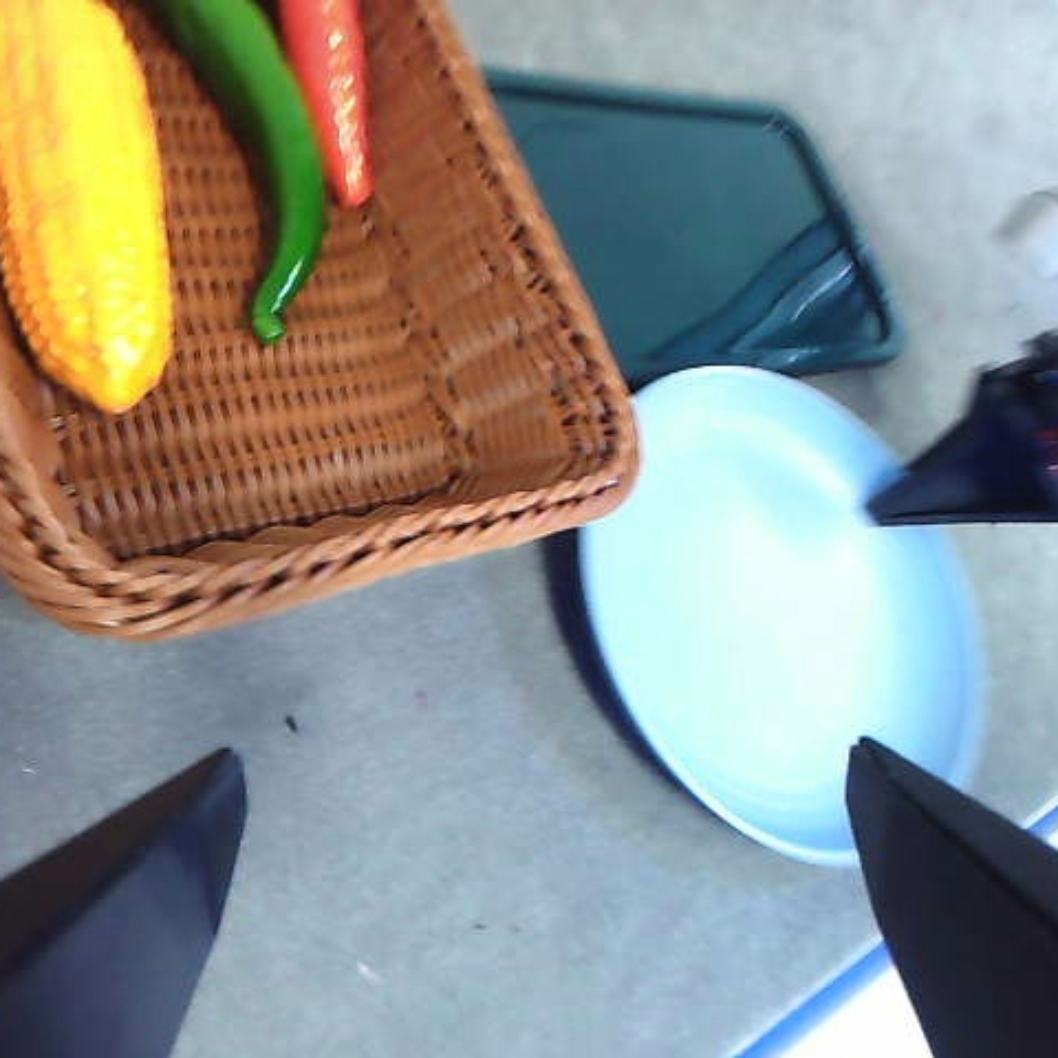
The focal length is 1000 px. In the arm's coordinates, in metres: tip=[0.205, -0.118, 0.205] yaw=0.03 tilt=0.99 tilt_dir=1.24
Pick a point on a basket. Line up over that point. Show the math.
Basket: pixel (303, 563)
Going straight down, the gripper lands at: (219, 968)
Offset right in the picture ≈ -0.010 m (measured in the arm's xy plane; from this camera angle, the point appears right of the landing spot)
Offset up in the picture ≈ 0.083 m
Picture right, in the arm's axes = (cos(yaw), sin(yaw)) = (cos(0.03), sin(0.03)) = (1.000, 0.030)
Picture up, in the arm's axes = (-sin(yaw), cos(yaw)) = (-0.030, 1.000)
Move = offset right × picture right + offset up × picture up = -0.010 × (1.000, 0.030) + 0.083 × (-0.030, 1.000) = (-0.012, 0.083) m
Target = tip + move = (0.205, -0.118) + (-0.012, 0.083) = (0.193, -0.035) m
Distance to move = √((-0.012)² + 0.083²) = 0.084 m
Lined up before the move (within 0.02 m)? 0.084 ≥ 0.02, so no
